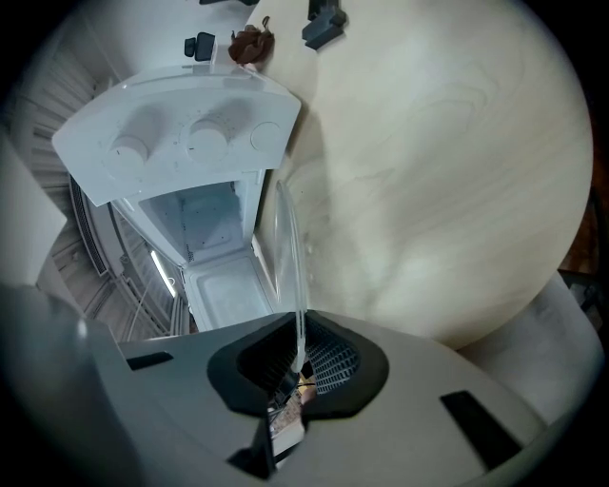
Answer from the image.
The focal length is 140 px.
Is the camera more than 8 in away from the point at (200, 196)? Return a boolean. True
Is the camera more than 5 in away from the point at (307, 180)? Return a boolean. True
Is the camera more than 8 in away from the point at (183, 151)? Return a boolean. False
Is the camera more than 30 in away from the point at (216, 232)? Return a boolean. False
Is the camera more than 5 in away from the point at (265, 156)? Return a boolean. True
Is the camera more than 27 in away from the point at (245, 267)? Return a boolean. False
